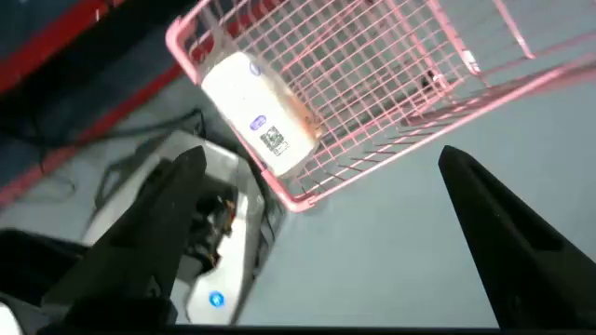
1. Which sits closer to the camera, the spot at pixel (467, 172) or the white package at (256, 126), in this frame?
the spot at pixel (467, 172)
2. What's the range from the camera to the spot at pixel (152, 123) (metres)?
1.114 metres
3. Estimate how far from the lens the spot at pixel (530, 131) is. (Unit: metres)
1.104 metres
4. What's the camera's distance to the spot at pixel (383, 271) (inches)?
42.7 inches
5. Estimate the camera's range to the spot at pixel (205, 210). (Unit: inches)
37.1 inches
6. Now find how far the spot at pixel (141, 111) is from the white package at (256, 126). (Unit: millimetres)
882 millimetres
